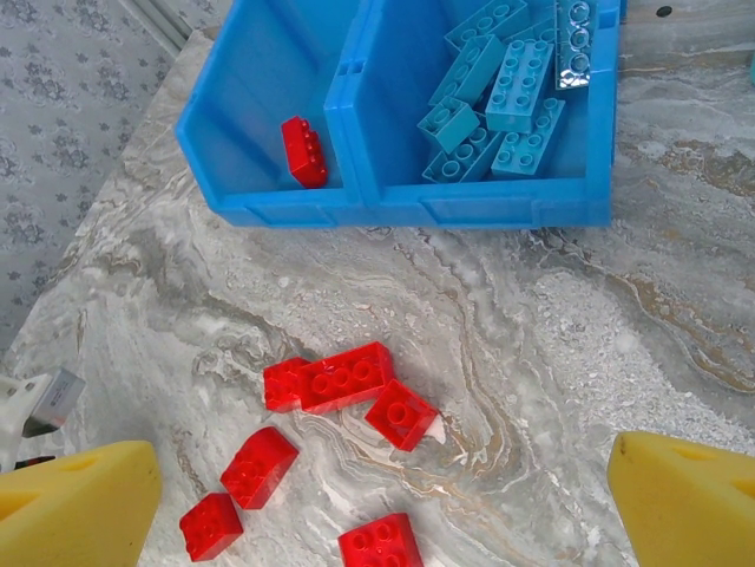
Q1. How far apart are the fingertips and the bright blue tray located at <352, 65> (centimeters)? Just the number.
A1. 26.4

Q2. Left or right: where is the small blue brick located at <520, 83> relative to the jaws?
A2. right

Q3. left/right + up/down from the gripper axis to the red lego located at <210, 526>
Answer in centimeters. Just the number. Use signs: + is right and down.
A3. -11.4, 20.8

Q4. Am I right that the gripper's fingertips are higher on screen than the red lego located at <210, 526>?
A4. yes

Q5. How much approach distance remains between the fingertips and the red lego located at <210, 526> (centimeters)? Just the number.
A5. 14.1

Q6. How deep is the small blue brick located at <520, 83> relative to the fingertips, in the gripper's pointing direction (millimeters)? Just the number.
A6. 266

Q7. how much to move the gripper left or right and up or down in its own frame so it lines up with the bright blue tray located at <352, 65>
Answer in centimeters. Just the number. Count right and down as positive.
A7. -1.7, -7.3

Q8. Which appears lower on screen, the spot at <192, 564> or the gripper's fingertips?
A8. the spot at <192, 564>

